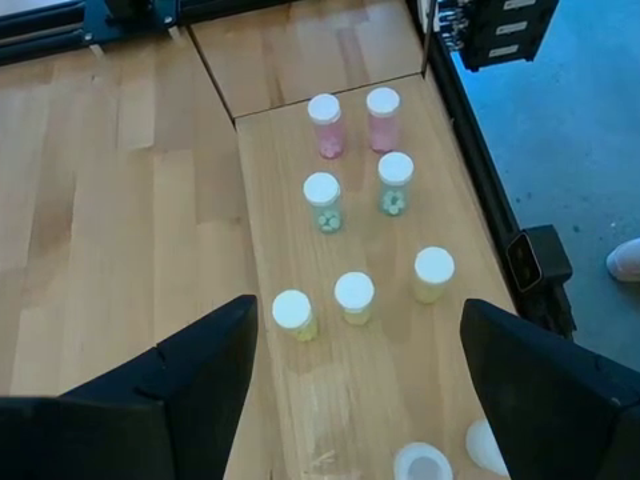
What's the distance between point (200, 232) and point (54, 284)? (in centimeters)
16.1 cm.
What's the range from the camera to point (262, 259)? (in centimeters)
38.1 cm.
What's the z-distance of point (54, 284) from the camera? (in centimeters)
44.5 cm.
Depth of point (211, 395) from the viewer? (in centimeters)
7.5 cm.
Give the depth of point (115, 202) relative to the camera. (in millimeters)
478 mm.
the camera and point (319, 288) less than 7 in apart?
No.
